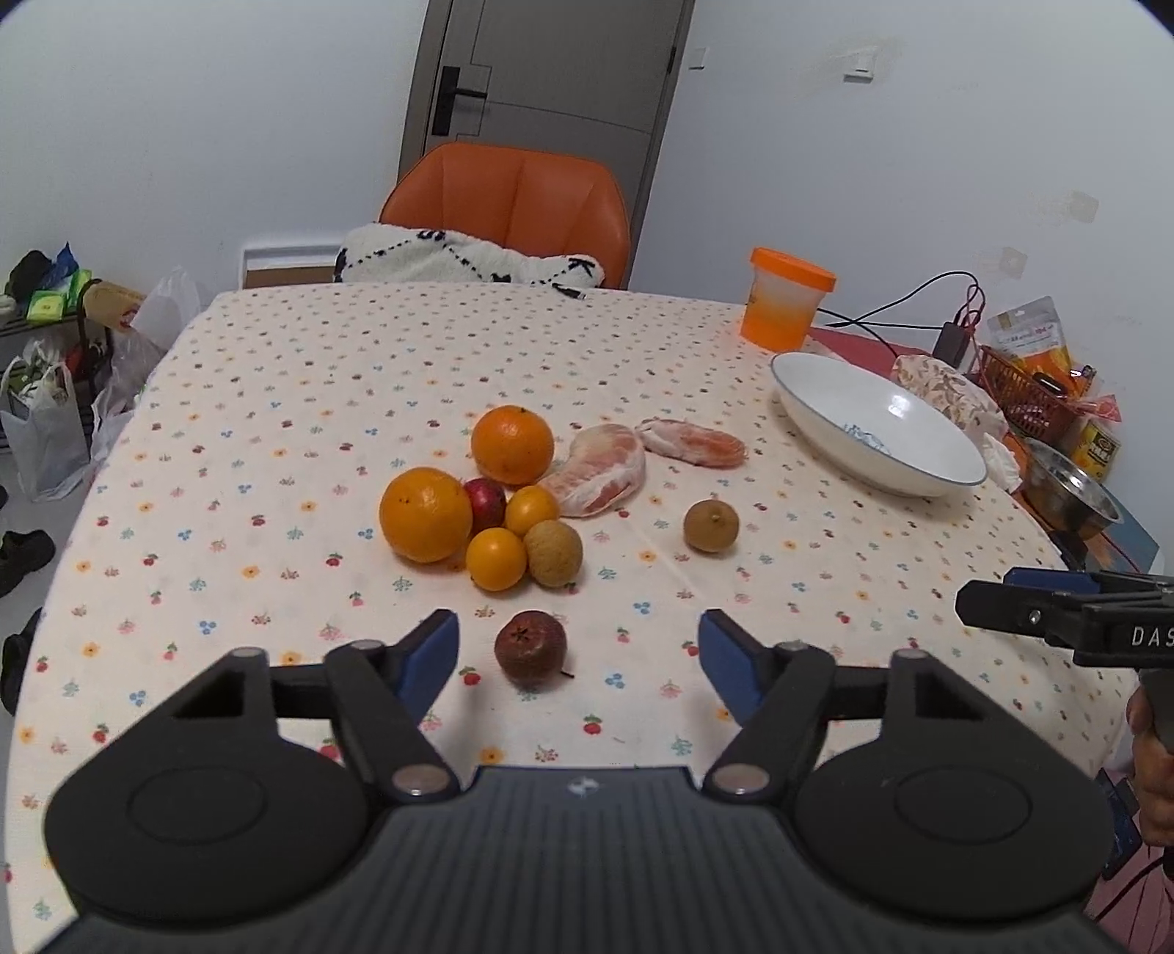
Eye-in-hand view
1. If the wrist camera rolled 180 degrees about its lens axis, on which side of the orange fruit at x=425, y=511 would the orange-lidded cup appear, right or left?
Left.
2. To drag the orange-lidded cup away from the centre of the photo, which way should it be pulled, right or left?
Right.
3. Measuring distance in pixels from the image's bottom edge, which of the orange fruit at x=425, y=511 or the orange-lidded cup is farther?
The orange-lidded cup.
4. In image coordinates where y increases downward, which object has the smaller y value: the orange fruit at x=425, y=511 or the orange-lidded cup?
The orange-lidded cup.
